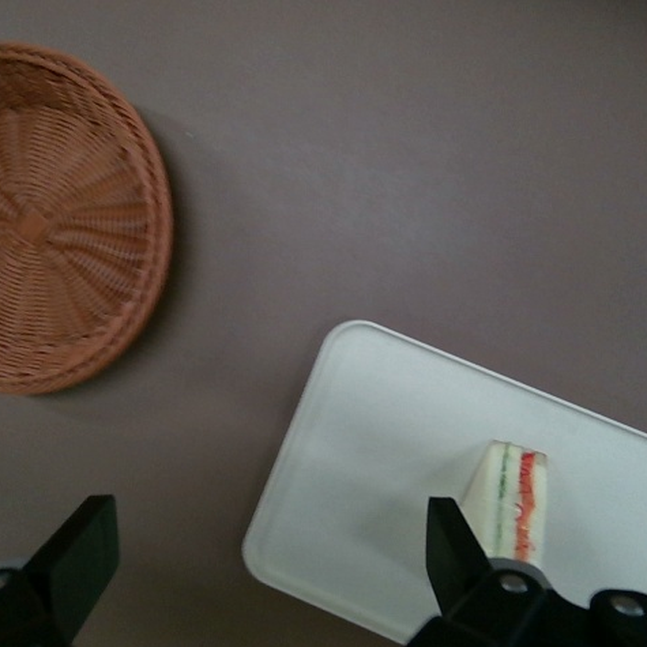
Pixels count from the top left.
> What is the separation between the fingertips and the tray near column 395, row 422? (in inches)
12.7 inches
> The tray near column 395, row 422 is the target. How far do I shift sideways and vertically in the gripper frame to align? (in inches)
right by 3.4 inches and down by 3.1 inches
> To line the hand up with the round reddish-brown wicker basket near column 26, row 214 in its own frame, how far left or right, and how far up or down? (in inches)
left by 10.0 inches and up by 4.2 inches
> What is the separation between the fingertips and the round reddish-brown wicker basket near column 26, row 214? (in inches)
17.4 inches
